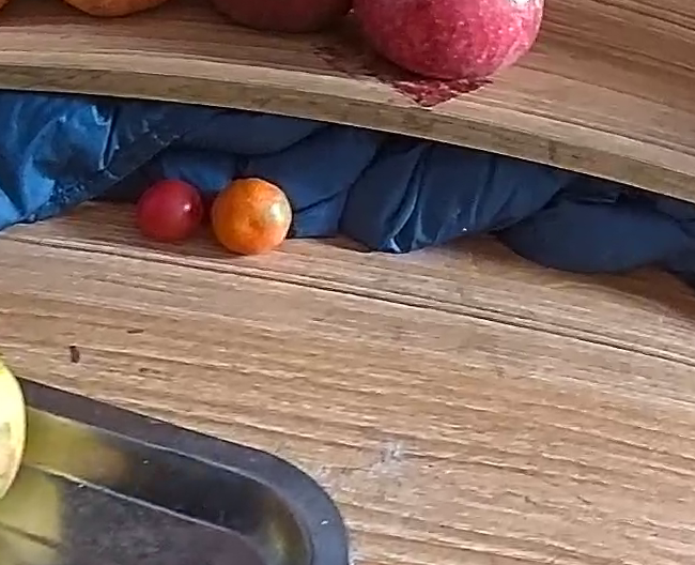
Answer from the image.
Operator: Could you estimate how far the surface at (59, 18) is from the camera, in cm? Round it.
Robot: 33
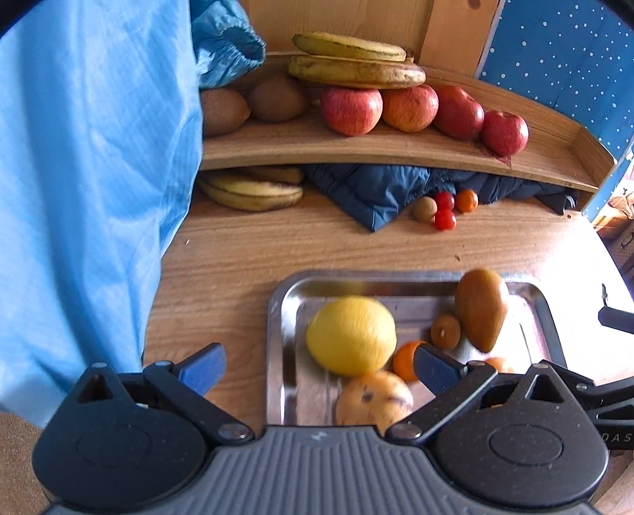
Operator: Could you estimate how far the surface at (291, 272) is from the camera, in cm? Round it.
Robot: 27
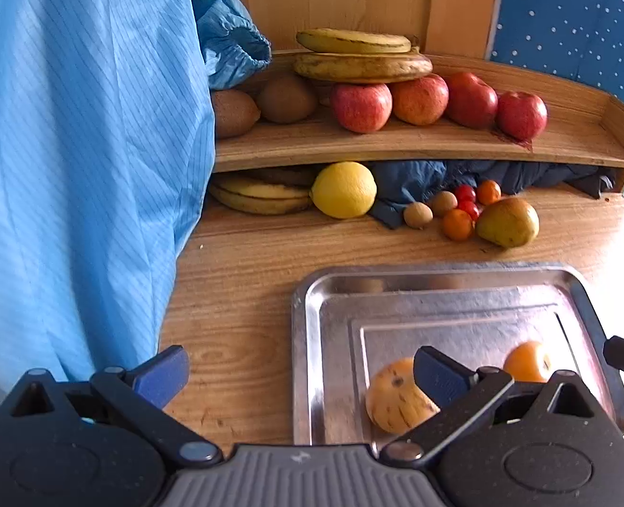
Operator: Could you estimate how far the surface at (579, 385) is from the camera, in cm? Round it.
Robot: 7
